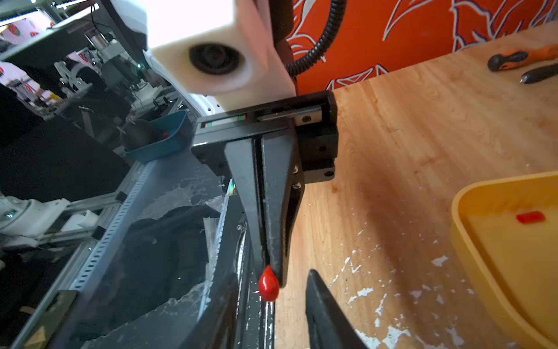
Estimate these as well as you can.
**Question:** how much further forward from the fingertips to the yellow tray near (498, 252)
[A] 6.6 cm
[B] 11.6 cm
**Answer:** B

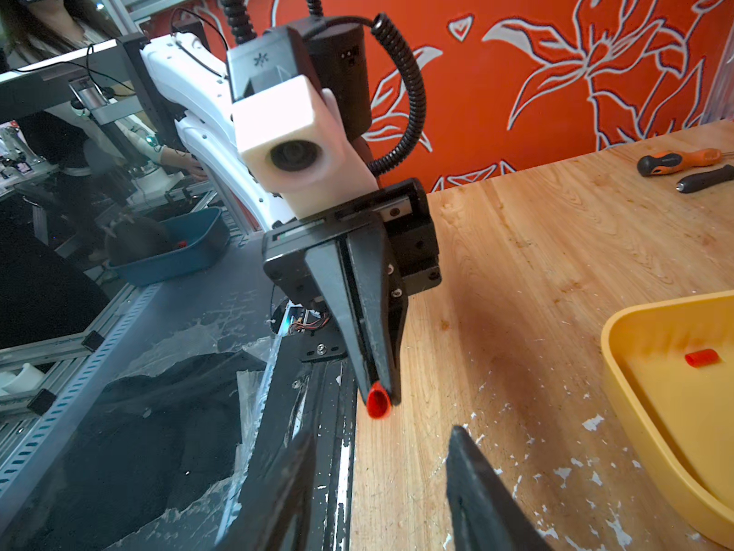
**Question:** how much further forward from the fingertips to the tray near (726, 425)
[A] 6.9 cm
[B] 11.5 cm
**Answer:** B

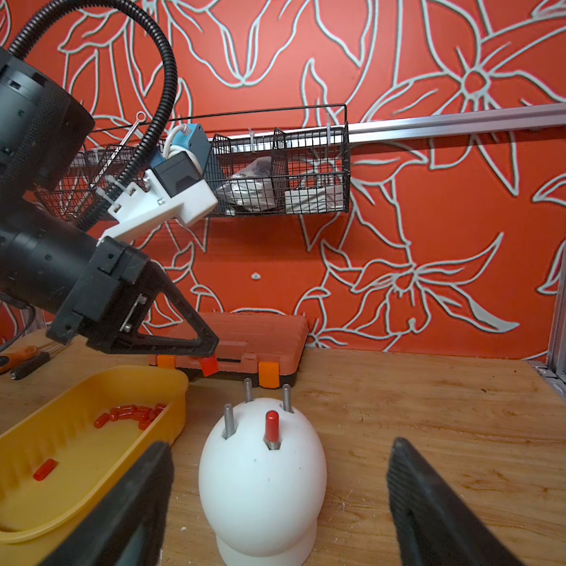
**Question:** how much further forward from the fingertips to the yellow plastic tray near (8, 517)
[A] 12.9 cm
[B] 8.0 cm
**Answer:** A

